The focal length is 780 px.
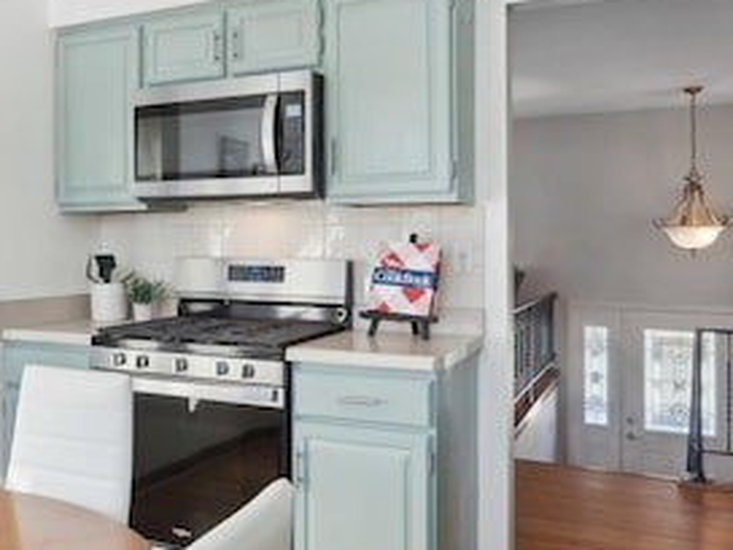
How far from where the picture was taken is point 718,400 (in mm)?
6702

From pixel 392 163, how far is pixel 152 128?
97cm

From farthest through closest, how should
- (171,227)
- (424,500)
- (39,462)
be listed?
(171,227), (424,500), (39,462)

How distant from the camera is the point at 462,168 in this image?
106 inches

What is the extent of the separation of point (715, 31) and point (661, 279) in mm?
3143

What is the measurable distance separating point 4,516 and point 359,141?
174 centimetres

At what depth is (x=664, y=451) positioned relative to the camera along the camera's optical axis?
709 centimetres

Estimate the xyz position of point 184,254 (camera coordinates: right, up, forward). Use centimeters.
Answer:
(-80, 9, 328)

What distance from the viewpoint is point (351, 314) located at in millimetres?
3008

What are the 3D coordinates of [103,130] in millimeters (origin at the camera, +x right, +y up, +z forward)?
(-1089, 594, 3062)

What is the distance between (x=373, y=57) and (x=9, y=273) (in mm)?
1632

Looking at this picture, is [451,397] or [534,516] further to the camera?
[534,516]

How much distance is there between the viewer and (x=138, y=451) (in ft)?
8.54

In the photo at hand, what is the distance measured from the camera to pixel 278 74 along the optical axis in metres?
2.71

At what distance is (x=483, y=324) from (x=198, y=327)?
1.04 m

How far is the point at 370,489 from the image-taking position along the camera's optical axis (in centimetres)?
237

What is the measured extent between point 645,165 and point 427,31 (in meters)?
5.02

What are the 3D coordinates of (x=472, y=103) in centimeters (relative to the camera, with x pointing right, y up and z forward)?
(36, 62, 286)

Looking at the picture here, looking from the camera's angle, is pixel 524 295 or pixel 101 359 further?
pixel 524 295

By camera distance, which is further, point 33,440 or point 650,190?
point 650,190

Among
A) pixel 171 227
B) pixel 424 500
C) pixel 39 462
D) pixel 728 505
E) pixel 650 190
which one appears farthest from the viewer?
pixel 650 190

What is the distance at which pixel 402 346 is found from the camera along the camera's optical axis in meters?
2.54

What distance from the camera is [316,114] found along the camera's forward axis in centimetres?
270
